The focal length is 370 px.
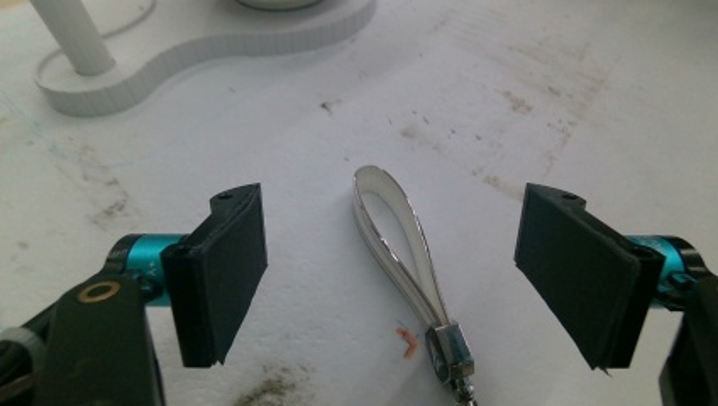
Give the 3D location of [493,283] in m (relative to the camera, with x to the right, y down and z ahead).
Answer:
(0.055, 0.033, 0.151)

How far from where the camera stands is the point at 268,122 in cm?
20.4

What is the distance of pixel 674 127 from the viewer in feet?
0.711

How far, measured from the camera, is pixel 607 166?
0.637 feet

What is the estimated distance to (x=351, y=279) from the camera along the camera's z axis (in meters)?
0.150

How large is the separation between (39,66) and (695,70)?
16.41 inches

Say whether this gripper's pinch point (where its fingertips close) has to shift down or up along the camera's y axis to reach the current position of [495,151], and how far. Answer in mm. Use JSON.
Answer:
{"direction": "up", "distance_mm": 35}

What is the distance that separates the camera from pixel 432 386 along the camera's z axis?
0.127 meters

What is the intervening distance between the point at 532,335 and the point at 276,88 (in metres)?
0.187

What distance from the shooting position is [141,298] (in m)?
0.063

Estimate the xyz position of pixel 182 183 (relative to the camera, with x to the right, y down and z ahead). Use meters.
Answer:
(-0.085, -0.009, 0.176)

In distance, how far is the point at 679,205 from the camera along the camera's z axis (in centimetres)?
18.0

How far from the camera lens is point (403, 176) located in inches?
7.26

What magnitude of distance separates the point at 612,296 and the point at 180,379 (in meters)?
0.130

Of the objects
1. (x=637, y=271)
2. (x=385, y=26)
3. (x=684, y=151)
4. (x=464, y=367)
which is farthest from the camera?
(x=385, y=26)

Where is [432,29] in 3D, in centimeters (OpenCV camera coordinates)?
(5.5, -13.0, 27.3)

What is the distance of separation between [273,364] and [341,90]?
0.159 metres

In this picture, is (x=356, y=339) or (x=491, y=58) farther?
(x=491, y=58)

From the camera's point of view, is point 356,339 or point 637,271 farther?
point 356,339

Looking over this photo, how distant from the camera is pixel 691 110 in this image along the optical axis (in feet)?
0.745

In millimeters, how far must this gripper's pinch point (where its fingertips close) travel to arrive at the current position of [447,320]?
40

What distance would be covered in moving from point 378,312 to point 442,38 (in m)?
0.211

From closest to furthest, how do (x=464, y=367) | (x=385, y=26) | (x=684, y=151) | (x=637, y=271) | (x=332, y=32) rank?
(x=637, y=271)
(x=464, y=367)
(x=684, y=151)
(x=332, y=32)
(x=385, y=26)

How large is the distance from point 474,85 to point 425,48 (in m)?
0.049

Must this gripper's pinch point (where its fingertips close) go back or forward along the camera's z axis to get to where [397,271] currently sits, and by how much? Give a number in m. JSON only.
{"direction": "forward", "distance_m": 0.028}

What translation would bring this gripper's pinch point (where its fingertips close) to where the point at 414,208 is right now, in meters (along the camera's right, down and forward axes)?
(0.016, -0.005, 0.059)

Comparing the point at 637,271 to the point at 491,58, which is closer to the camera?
the point at 637,271
